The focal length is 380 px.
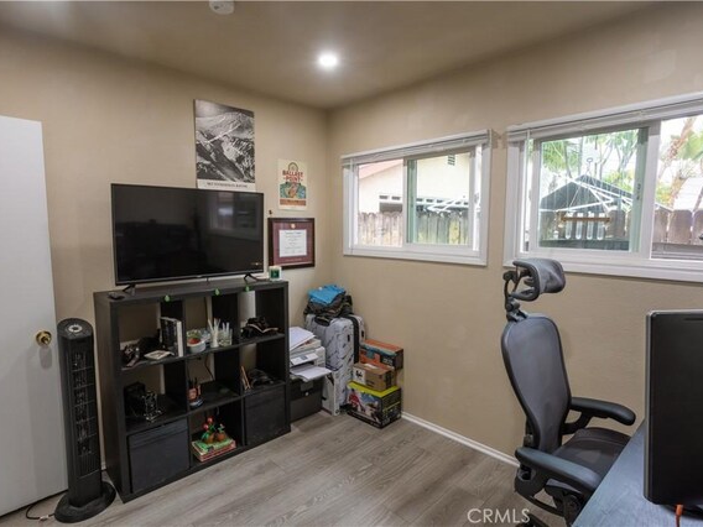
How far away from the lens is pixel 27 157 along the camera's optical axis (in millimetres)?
1847

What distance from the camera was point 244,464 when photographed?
7.93ft

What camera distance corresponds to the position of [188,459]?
2.29 meters

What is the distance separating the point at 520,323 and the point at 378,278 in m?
1.63

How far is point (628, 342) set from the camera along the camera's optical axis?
200 cm

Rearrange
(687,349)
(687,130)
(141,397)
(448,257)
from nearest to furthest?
(687,349), (687,130), (141,397), (448,257)

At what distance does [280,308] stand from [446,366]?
1.27m

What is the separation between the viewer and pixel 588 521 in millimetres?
972

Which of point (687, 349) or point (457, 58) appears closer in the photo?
point (687, 349)

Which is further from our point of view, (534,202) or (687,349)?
(534,202)

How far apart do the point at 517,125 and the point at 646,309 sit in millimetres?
1219

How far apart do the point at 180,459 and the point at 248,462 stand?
42cm

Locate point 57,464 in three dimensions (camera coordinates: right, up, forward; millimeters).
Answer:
(-1598, -1092, 2047)

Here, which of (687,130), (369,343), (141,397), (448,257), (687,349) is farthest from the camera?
(369,343)

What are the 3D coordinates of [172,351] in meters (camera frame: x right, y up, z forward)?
(-1.05, -0.52, 2.23)

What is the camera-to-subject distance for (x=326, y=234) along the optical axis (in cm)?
357

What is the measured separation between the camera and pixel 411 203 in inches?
121

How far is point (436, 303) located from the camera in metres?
2.79

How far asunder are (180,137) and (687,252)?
2998mm

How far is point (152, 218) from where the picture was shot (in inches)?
86.2

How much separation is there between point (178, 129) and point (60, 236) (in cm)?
100

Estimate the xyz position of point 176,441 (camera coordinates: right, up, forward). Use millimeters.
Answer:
(-1036, -1049, 2242)

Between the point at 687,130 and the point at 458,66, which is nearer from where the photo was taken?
the point at 687,130
